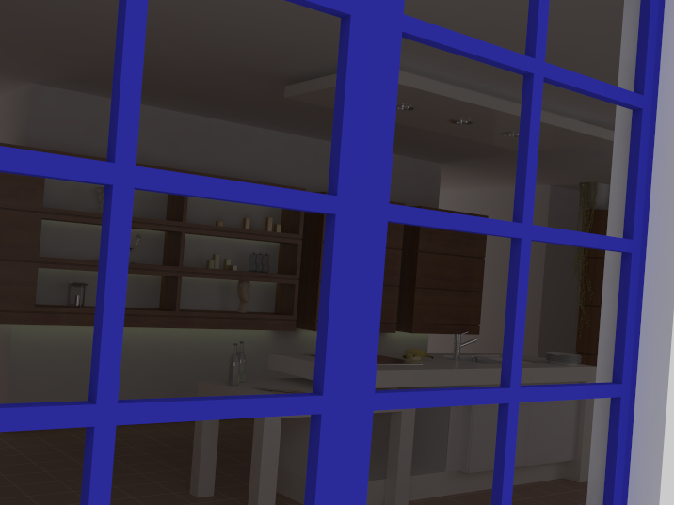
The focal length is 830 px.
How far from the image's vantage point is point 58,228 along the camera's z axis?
20.3 ft

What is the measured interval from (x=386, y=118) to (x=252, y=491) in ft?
10.3

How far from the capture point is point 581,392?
181 cm

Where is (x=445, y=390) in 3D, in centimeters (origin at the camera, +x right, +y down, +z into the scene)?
(21, 26, 157)

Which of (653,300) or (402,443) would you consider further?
(402,443)

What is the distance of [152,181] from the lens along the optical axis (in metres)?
1.22

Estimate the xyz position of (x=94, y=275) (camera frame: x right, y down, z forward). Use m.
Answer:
(-1.80, 0.17, 6.34)

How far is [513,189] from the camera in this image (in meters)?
9.90

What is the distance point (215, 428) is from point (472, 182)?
19.3 feet

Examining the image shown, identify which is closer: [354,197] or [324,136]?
[354,197]

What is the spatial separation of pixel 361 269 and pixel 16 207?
4806 millimetres

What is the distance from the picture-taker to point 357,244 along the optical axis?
144 centimetres

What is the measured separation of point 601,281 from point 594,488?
4.98 metres

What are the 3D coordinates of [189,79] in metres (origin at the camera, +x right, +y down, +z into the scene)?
(-0.96, -1.13, 5.54)

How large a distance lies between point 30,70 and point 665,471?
16.5 feet

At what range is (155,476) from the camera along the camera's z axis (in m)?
5.09

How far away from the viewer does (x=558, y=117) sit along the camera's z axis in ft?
17.4

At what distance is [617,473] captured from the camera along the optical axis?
1.90 meters

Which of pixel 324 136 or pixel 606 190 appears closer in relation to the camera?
pixel 606 190

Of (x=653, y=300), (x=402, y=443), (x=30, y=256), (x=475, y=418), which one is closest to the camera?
(x=653, y=300)

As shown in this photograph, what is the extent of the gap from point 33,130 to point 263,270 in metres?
2.04

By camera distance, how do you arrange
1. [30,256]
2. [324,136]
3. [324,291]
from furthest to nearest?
[324,136] > [30,256] > [324,291]

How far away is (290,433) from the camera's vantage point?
15.8 ft
